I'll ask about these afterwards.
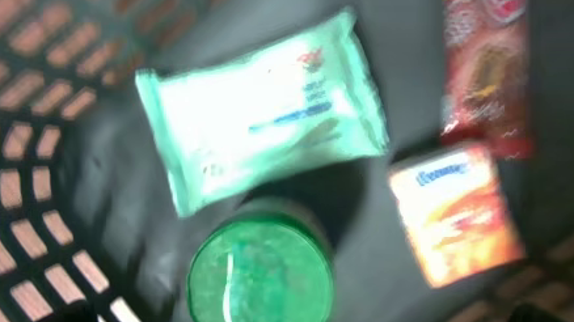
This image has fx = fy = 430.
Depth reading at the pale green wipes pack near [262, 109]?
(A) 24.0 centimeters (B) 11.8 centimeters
(A)
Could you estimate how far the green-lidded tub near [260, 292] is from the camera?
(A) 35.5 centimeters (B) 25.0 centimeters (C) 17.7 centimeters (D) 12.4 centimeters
(C)
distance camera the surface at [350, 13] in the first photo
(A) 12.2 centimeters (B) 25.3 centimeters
(B)
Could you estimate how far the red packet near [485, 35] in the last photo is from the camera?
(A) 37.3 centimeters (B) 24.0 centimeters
(B)
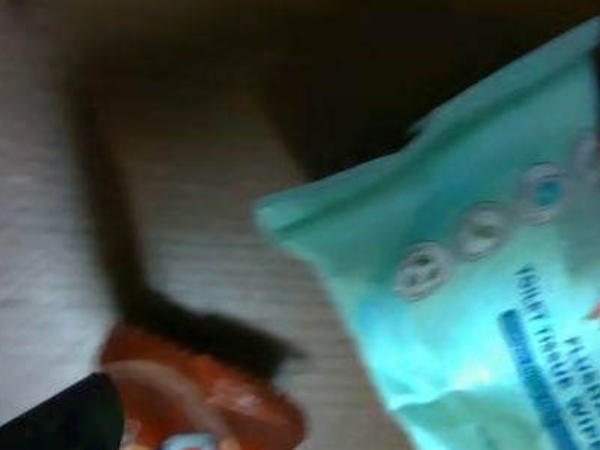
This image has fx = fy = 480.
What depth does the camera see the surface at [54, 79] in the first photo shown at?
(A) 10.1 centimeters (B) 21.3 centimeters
(B)
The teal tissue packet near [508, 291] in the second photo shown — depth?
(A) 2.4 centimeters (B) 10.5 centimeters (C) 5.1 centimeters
(B)
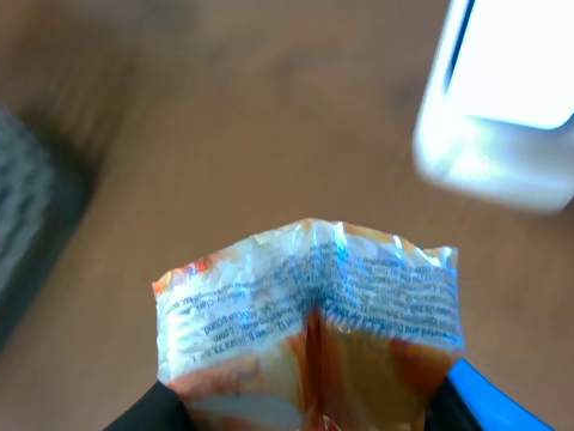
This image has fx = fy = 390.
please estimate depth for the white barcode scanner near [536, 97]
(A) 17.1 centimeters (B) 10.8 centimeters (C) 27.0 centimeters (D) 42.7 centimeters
(A)
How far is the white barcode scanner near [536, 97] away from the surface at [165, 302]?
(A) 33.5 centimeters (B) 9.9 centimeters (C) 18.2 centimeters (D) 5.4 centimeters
(C)
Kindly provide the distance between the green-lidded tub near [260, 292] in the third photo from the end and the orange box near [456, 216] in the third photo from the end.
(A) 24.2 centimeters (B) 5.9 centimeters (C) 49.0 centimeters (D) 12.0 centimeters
(D)
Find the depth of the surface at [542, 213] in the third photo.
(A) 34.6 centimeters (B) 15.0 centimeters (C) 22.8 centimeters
(C)
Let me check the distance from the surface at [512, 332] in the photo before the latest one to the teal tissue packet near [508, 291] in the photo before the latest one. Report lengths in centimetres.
1.1 centimeters
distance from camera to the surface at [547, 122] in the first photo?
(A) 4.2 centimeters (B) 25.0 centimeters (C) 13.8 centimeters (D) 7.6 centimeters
(B)
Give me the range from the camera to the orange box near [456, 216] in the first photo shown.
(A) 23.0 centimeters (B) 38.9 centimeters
(A)
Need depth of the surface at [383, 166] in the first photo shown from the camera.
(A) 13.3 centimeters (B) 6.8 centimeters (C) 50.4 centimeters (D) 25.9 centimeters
(D)
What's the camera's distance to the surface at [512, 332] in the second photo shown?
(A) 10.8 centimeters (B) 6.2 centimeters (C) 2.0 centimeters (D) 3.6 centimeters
(A)
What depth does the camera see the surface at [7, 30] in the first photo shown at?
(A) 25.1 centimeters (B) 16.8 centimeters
(B)
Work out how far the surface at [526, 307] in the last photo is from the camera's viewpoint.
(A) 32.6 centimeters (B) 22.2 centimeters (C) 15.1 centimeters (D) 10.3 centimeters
(B)
